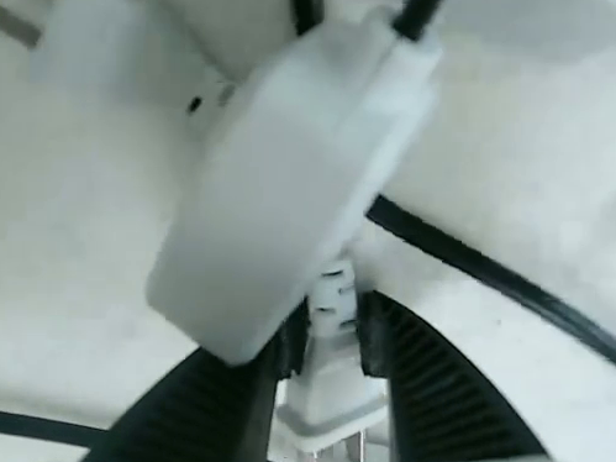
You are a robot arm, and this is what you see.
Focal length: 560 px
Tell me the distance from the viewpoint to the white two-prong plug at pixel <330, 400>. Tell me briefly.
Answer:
12.6 centimetres from the camera.
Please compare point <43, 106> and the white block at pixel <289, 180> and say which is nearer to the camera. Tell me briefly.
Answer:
The white block at pixel <289, 180> is closer.
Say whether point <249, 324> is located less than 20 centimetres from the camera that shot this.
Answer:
yes
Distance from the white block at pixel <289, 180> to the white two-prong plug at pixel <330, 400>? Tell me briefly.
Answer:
6.1 centimetres or so.
